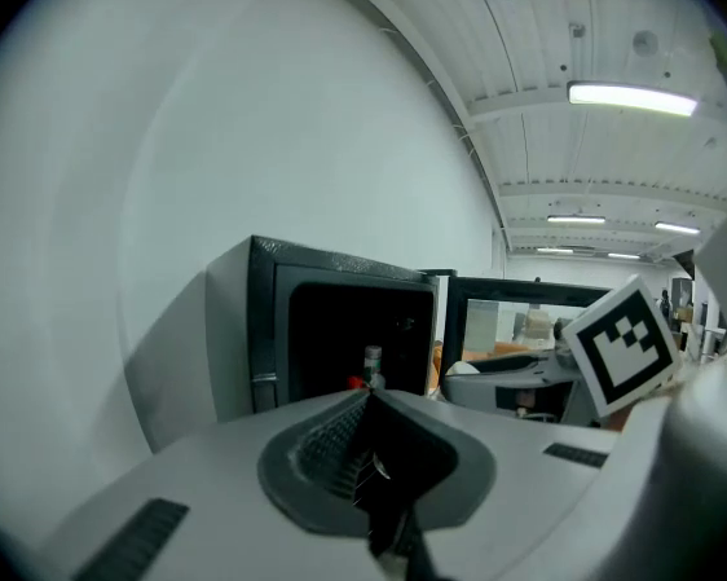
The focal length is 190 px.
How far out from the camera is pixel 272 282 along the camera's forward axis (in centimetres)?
14.6

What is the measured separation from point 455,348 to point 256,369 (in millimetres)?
360

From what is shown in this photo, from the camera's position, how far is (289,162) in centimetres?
47.9

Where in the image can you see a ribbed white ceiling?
[556, 44]

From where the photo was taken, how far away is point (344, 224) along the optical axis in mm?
655

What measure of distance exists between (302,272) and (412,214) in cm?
96.3

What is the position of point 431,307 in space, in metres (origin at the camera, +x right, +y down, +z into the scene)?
(0.143, 0.035, 0.396)

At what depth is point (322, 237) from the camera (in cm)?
59.5

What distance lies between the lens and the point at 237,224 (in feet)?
1.334

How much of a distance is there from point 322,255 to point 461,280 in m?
0.291

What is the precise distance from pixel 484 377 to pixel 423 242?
3.449 feet

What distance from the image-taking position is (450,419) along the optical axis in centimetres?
6.3

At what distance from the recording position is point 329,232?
0.611 meters

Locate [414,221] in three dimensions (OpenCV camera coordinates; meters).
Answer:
(0.277, -0.375, 1.012)

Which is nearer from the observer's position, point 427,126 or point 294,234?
point 294,234

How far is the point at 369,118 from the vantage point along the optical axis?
69.5cm

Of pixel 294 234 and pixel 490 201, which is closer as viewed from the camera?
pixel 294 234

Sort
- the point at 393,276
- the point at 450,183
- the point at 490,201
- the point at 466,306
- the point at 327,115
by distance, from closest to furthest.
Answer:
1. the point at 393,276
2. the point at 466,306
3. the point at 327,115
4. the point at 450,183
5. the point at 490,201
